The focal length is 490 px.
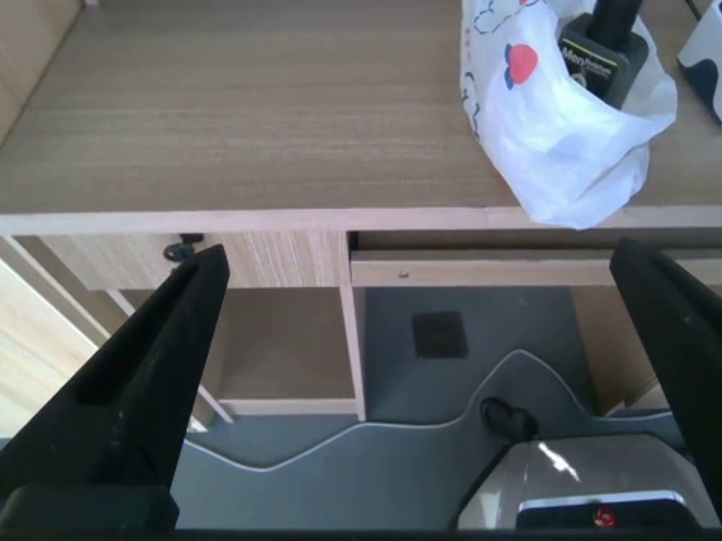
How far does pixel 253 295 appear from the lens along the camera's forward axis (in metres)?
1.056

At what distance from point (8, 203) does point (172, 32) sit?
27.0 cm

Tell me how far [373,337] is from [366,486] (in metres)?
0.320

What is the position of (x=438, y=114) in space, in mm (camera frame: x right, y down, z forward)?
(75, -149, 474)

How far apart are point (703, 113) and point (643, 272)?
1.564 ft

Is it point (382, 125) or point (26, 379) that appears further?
point (26, 379)

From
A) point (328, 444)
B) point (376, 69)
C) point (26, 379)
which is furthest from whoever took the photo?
point (328, 444)

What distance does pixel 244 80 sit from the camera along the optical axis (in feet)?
1.670

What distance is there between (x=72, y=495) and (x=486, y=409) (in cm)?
101.4

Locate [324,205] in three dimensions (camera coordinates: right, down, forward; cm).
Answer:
(-3.0, -5.4, 40.8)

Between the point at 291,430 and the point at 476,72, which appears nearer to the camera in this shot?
the point at 476,72

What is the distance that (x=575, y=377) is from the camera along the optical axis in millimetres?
1042

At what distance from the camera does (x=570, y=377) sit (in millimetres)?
1043

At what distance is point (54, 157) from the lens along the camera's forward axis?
1.469 feet

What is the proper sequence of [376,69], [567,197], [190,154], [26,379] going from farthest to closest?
[26,379] > [376,69] > [190,154] > [567,197]

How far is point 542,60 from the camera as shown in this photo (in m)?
0.318

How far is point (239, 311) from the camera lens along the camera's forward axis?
103.2 cm

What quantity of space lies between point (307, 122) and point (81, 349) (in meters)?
0.414

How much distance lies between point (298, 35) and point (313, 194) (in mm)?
246

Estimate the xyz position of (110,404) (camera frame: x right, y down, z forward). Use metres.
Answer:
(-0.041, 0.022, 0.082)

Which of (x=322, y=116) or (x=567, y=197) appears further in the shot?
(x=322, y=116)

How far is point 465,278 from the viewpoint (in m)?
0.531

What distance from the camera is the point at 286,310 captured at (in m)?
1.036
